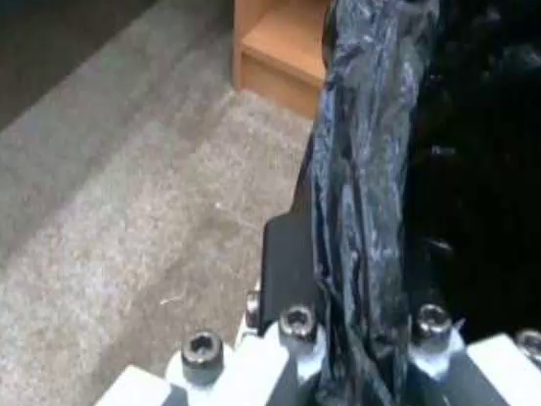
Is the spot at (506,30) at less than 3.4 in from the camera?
no

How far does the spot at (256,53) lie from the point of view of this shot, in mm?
723 mm

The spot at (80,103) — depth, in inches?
28.2 in

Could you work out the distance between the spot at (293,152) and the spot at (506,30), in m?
0.519 m

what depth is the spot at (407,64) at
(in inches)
4.1 in

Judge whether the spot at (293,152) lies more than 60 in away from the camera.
no

